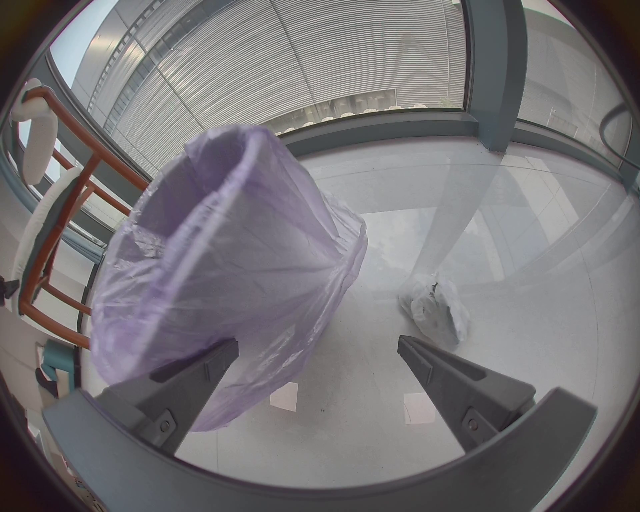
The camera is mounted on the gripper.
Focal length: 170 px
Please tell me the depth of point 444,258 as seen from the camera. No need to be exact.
24 centimetres

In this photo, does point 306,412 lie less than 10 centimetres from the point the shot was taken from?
No

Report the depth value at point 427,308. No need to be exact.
15 centimetres

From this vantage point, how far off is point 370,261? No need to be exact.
28 centimetres

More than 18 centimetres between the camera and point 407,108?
Yes

